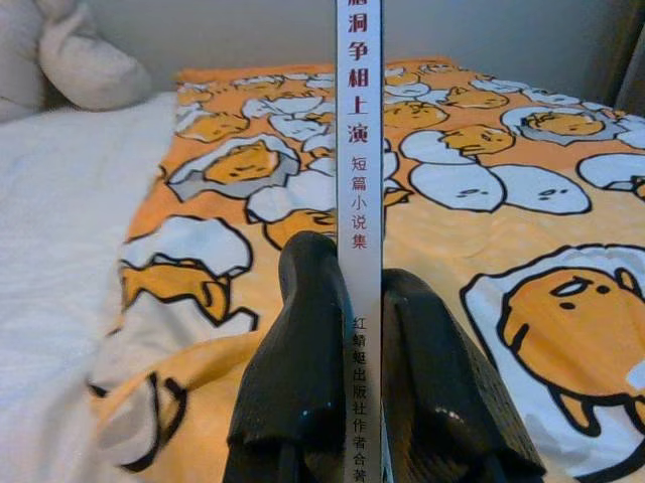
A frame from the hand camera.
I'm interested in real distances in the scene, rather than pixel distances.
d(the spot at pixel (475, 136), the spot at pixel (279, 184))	33 cm.
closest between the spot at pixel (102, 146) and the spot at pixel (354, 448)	The spot at pixel (354, 448).
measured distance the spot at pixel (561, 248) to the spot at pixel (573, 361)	14 cm.
